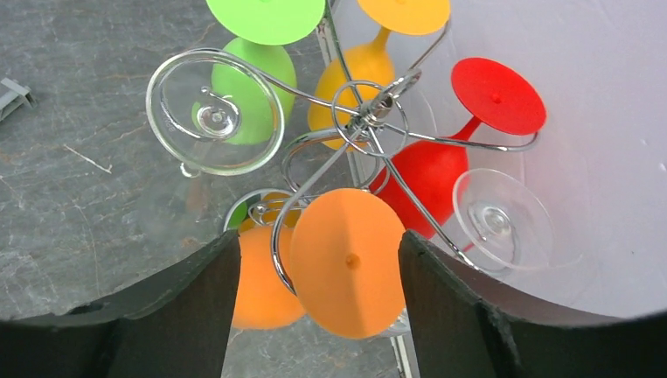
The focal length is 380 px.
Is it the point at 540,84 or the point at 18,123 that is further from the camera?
the point at 18,123

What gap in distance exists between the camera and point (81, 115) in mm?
499

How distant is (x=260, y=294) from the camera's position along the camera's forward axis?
0.794ft

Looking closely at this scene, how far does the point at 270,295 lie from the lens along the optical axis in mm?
243

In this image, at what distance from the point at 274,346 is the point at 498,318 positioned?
0.459m

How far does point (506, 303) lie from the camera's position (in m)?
0.077

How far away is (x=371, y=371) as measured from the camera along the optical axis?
0.509 metres

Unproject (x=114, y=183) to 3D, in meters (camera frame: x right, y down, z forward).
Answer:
(-0.285, -0.007, 0.482)

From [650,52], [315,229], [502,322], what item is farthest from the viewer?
[650,52]

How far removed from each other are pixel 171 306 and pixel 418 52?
1.662 ft

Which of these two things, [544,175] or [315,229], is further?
[544,175]

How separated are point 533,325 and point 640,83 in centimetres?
31.1

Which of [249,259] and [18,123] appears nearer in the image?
[249,259]

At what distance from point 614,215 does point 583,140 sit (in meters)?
0.066

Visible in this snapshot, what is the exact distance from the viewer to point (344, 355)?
0.504 meters

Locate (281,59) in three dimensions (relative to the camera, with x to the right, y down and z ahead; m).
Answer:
(-0.040, -0.101, 0.295)

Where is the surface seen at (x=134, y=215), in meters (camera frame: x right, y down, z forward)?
(-0.256, 0.034, 0.475)

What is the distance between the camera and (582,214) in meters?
0.323

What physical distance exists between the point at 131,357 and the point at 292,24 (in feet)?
0.698

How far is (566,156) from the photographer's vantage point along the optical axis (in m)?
0.333

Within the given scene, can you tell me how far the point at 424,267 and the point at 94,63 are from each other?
59.8 cm

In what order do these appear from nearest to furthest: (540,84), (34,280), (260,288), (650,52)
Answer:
1. (260,288)
2. (650,52)
3. (540,84)
4. (34,280)

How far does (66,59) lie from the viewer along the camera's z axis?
52.1cm
